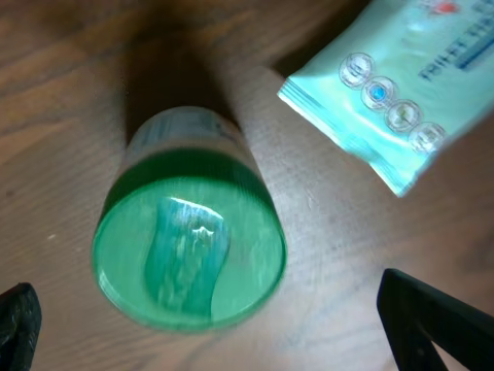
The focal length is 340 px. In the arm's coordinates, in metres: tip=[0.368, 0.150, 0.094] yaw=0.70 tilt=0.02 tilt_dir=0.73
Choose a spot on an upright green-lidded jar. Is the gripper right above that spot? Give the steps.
Upright green-lidded jar: at (187, 241)
Going straight down, the gripper lands at: (199, 267)
Offset right in the image ≈ -0.004 m
Offset up in the image ≈ 0.010 m
Image right, in the arm's axes = (cos(yaw), sin(yaw)) = (cos(0.70), sin(0.70)) = (0.765, 0.644)
Image up, in the arm's axes = (-sin(yaw), cos(yaw)) = (-0.644, 0.765)
Move = offset right × image right + offset up × image up = -0.004 × (0.765, 0.644) + 0.010 × (-0.644, 0.765) = (-0.010, 0.005) m
Goal = tip + move = (0.368, 0.150) + (-0.010, 0.005) = (0.358, 0.155) m
Length of the move = √((-0.010)² + 0.005²) = 0.011 m
Lined up (within 0.02 m)? 0.011 < 0.02, so yes
